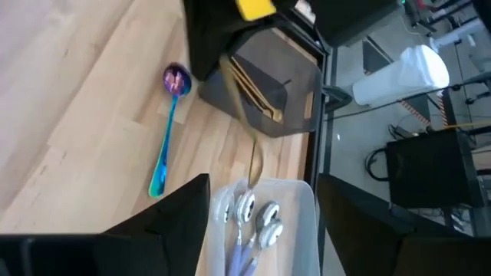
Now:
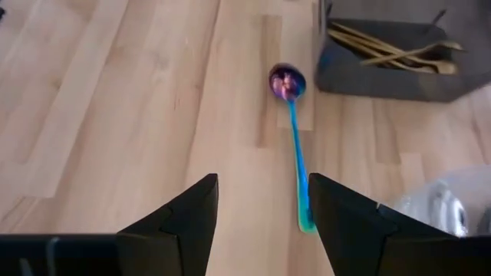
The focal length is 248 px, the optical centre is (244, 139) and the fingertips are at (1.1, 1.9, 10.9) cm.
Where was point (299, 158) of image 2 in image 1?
[166, 141]
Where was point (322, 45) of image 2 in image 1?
[213, 65]
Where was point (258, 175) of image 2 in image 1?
[128, 144]
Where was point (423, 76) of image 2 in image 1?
[264, 116]
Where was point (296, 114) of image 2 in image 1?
[175, 108]
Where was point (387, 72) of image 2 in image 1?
[247, 104]
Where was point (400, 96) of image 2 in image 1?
[249, 123]
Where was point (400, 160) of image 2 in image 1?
[232, 165]
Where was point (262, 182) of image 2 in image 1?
[130, 150]
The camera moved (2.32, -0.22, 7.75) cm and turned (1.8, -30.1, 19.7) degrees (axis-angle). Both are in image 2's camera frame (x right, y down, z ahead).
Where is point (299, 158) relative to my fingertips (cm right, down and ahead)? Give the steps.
In image 1: (166, 141)
Lens distortion: small
With the camera's turn undone = (166, 141) rotated by (-1.8, 30.1, -19.7) degrees = (304, 152)
Parallax in y = 152 − 158 = -6 px, too small to triangulate
Estimated depth ≈ 26.9 cm
Right of the camera = (x − centre x) × depth / focal length = (299 − 244) × 26.9 / 248 = 6.0 cm
Down from the camera = (y − centre y) × depth / focal length = (158 − 139) × 26.9 / 248 = 2.1 cm
Offset = (right, down, depth) − fingertips = (6.0, 2.1, 26.9) − (1.1, 1.9, 10.9) = (4.9, 0.2, 16.0) cm
Between the fingers? no
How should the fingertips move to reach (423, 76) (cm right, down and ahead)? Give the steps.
In image 1: (264, 116)
Lens distortion: small, but the point shifts too little to triangulate reliably
Estimated depth ≈ 26.0 cm
Right of the camera ≈ 19.1 cm
Down from the camera ≈ -6.7 cm
Offset = (right, down, depth) − fingertips = (19.1, -6.7, 26.0) − (1.1, 1.9, 10.9) = (18.0, -8.6, 15.1) cm
Between the fingers? no
